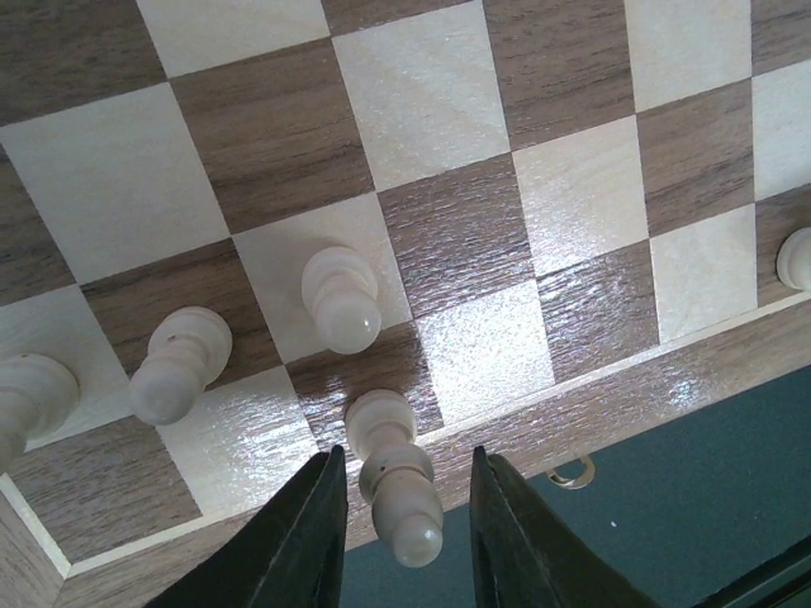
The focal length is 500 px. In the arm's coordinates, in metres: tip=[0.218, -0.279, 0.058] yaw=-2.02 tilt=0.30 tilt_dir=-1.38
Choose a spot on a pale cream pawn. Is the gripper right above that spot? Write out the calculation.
Pale cream pawn: at (398, 488)
Going straight down, the gripper lands at: (410, 479)
Offset right in the picture ~ -0.004 m
Offset up in the picture ~ 0.004 m
Picture right, in the arm's axes = (cos(yaw), sin(yaw)) = (cos(-2.02), sin(-2.02)) = (-0.434, -0.901)
Picture up, in the arm's axes = (-sin(yaw), cos(yaw)) = (0.901, -0.434)
Move = offset right * picture right + offset up * picture up = -0.004 * (-0.434, -0.901) + 0.004 * (0.901, -0.434) = (0.005, 0.002) m
Target = tip + move = (0.218, -0.279) + (0.005, 0.002) = (0.223, -0.277) m
Length of the move = sqrt(0.005**2 + 0.002**2) = 0.005 m
Lined up (within 0.02 m)? 0.005 < 0.02, so yes
